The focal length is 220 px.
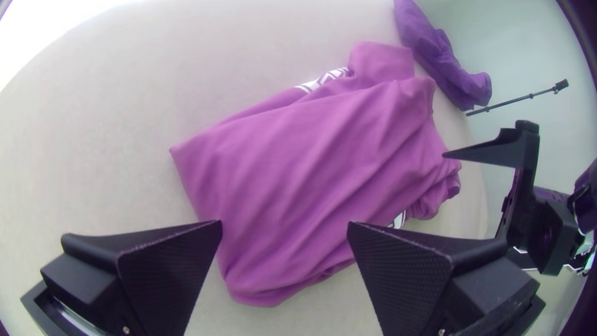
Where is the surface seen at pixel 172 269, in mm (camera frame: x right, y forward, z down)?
(-39, 62, 34)

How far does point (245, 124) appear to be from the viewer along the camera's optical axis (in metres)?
0.13

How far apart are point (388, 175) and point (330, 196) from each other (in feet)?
0.18

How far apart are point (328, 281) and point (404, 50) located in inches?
10.20

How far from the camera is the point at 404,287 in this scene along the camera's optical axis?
5.7 cm

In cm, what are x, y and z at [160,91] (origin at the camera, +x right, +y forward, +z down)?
(-9.1, 13.3, -6.0)

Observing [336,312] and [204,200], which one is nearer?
[204,200]

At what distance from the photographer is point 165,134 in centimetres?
13.2

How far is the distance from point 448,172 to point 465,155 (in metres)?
0.09

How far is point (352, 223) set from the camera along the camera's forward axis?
10.0cm

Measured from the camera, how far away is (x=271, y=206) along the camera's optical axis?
0.12 meters

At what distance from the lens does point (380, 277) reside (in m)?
0.07

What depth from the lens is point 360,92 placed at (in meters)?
0.16

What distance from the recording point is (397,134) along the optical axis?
15.6cm

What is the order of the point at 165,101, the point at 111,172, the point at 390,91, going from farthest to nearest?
1. the point at 390,91
2. the point at 165,101
3. the point at 111,172

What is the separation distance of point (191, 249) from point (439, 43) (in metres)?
0.56

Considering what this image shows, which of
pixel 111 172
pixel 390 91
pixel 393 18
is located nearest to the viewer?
pixel 111 172

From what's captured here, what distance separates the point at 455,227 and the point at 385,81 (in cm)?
32.4

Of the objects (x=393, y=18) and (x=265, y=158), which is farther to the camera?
(x=393, y=18)

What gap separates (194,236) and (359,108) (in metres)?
0.14

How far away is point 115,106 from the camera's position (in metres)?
0.12

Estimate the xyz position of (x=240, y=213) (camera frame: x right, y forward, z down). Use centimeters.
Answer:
(-2.5, 12.1, 2.4)

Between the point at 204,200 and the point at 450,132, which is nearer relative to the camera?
the point at 204,200
